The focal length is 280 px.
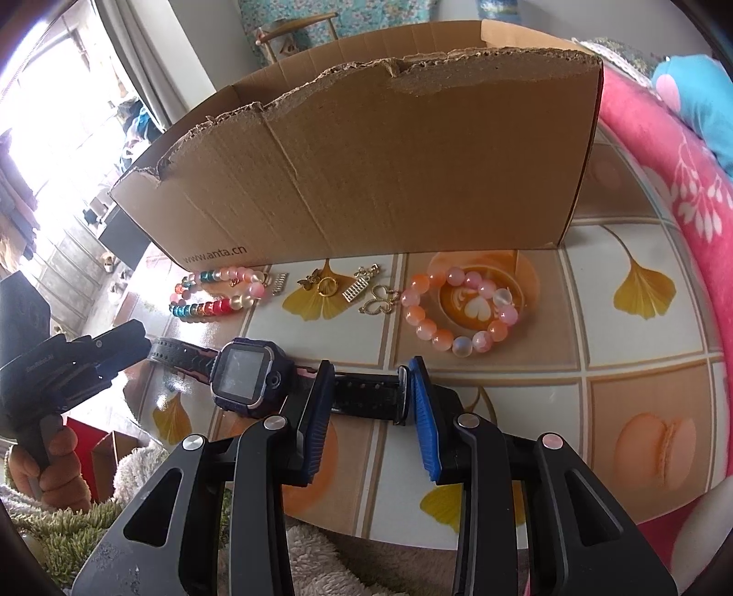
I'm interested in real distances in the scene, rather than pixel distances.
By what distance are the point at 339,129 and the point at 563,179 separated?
99 millimetres

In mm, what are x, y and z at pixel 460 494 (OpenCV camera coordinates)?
(35, 78, 91)

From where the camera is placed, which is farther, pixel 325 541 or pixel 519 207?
pixel 519 207

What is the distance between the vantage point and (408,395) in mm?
113

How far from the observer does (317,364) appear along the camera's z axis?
0.456ft

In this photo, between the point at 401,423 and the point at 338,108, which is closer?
the point at 338,108

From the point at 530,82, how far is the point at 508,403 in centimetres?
12.6

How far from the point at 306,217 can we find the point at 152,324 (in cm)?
19.1

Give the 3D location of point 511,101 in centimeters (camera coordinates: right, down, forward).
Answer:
(4.9, -7.2, 7.3)

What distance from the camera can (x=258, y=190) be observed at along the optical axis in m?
0.13

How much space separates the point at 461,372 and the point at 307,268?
0.367 ft

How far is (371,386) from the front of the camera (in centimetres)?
11.8

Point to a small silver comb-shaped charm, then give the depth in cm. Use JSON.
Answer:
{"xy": [280, 284], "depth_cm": 17.4}

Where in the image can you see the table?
(642,349)

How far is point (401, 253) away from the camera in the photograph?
0.16 meters

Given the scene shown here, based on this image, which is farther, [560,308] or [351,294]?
[351,294]

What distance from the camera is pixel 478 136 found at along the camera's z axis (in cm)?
9.1

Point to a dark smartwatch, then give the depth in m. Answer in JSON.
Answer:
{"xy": [246, 378], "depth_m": 0.126}

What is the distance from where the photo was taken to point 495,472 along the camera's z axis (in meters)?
0.06

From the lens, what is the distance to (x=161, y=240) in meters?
0.17
